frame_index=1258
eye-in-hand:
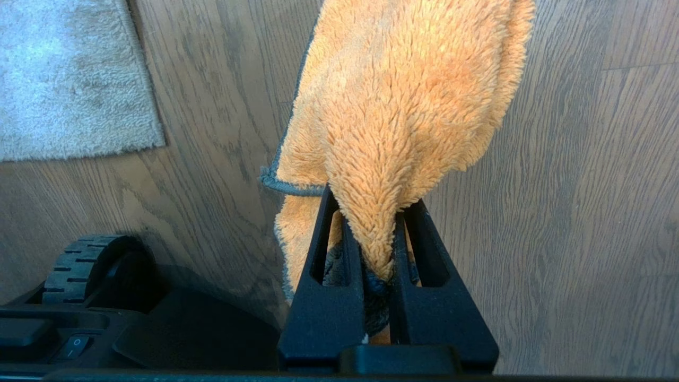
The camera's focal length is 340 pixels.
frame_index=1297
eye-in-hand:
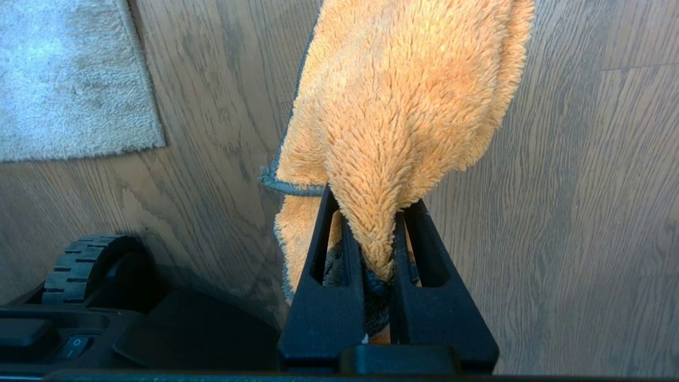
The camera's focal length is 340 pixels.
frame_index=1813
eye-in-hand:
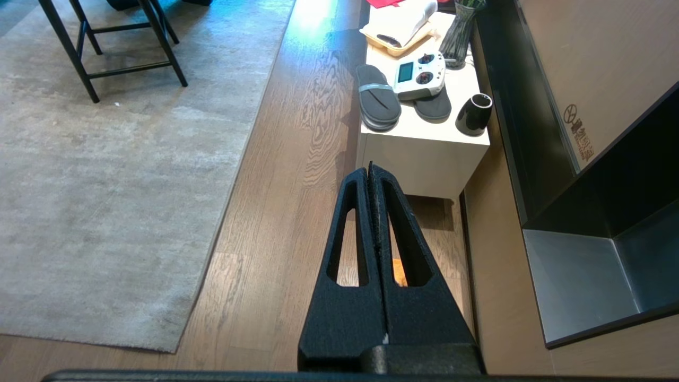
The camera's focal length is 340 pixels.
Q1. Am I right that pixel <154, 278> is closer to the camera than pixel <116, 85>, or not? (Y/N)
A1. Y

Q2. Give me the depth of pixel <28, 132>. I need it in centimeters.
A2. About 144.0cm

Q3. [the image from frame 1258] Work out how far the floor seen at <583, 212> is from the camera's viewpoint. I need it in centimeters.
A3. About 47.8cm

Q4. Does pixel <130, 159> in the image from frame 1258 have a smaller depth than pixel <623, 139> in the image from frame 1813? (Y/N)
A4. Y

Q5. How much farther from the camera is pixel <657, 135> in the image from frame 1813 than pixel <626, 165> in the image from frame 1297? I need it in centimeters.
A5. 14.9cm

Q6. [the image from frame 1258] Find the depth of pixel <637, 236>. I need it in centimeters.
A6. About 49.4cm

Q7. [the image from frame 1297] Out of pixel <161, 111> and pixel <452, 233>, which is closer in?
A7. Pixel <161, 111>

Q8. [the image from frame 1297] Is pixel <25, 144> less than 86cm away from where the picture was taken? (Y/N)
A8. Y

